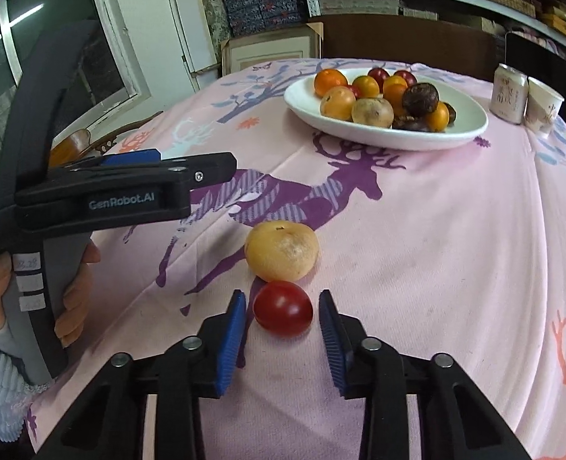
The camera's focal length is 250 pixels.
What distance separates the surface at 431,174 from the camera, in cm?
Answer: 18.8 cm
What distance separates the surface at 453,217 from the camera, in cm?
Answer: 15.4 cm
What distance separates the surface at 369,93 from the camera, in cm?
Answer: 27.9 cm
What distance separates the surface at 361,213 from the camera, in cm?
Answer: 17.3 cm
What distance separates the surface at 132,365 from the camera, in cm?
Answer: 6.4 cm
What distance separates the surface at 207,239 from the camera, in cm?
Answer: 18.5 cm
